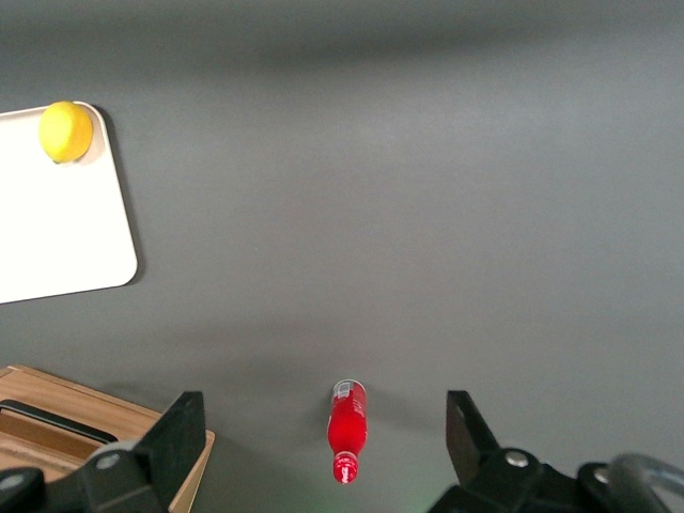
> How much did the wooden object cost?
The photo can't show what the wooden object cost.
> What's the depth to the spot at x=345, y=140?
591 mm
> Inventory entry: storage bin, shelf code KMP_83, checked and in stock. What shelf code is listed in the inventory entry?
KMP_83
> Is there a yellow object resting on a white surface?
Yes, there is.
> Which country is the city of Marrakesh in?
Marrakesh is in Morocco.
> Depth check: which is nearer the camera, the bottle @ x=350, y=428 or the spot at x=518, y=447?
the bottle @ x=350, y=428
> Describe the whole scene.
A plain grey surface fills most of the view, with a white board or tray at the left that has a yellow, lemon-like object on its corner. A small red bottle lies near the bottom, and part of a wooden object shows in the lower left. Black gripper parts reach in from the bottom edge.
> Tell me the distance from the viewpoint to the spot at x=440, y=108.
583 mm
